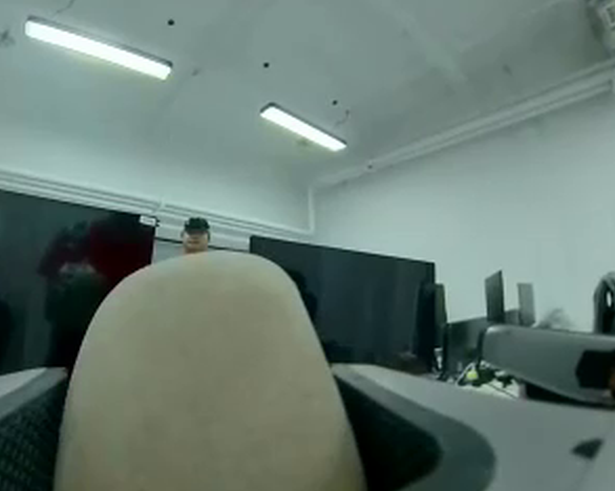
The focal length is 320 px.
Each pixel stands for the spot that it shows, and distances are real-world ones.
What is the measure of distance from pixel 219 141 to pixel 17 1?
282.5cm

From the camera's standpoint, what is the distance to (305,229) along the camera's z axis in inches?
182.81

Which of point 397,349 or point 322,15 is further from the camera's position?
point 322,15

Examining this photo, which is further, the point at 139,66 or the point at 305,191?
the point at 305,191

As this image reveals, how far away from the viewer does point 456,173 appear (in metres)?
3.644

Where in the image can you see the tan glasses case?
(202, 481)

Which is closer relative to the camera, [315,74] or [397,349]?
[397,349]

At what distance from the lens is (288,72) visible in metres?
3.056

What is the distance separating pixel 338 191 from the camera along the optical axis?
452.2cm

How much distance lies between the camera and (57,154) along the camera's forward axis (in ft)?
8.161

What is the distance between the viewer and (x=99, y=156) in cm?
281.0

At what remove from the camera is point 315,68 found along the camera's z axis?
304.1 centimetres

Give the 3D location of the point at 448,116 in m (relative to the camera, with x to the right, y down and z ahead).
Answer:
(1.736, -1.459, 3.701)

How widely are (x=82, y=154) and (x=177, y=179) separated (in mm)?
1139

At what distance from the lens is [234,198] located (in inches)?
154.51

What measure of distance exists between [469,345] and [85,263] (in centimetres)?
179.6

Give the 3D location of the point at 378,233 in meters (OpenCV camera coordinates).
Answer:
(0.886, -0.136, 4.108)

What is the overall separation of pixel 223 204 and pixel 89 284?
3.611 meters
